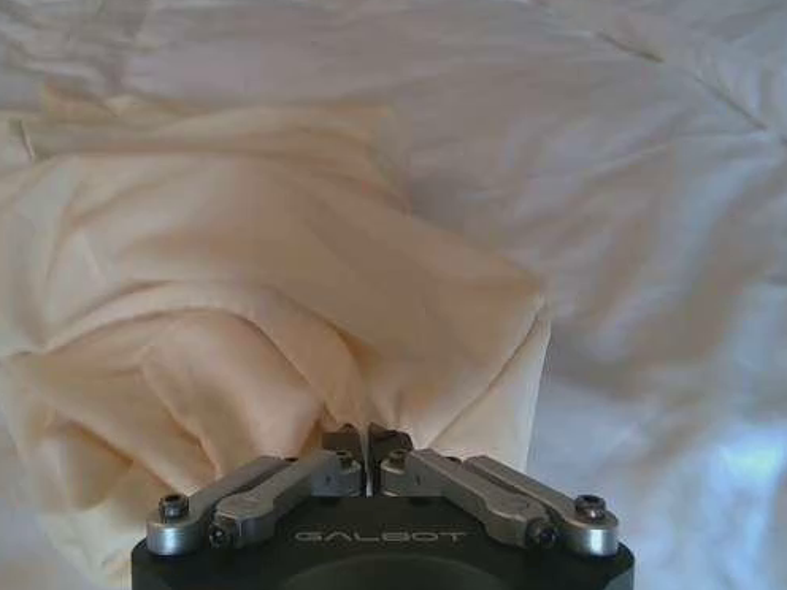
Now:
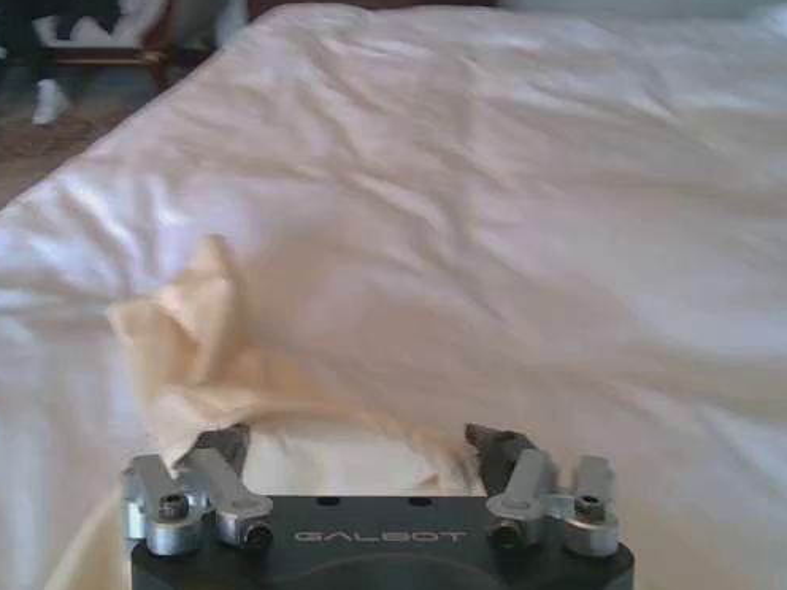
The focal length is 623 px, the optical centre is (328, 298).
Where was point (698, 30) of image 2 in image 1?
out of view
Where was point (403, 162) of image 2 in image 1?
[71, 52]
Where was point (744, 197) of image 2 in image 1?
[337, 24]
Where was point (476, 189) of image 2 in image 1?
[132, 57]
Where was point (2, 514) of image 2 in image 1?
out of view
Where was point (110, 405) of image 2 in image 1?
out of view
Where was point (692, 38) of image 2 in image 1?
out of view
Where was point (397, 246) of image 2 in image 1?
[56, 96]
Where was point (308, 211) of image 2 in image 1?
out of view
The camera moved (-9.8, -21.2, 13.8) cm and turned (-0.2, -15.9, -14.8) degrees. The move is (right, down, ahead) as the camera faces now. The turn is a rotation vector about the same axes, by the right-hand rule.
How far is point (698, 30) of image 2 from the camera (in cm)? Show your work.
Same point in image 1: out of view, so can't triangulate
Depth ≈ 123.2 cm
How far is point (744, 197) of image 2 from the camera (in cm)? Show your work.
Same point in image 1: (337, 24)
Lens distortion: small
Corrected for the turn = (337, 24) rotated by (0.2, 15.9, 14.8) degrees = (590, 40)
Shift in y = 40 − 197 = -157 px
Pixels from centre = 40 − 298 = -258 px
Depth = (focal length × move down − pixels from centre × move ahead) / shift = (623 × (-21.2) − (-258) × 13.8) / (-157) = (-13207.6 − (-3560.4)) / (-157) = -9647.2 / (-157) = 61.4 cm
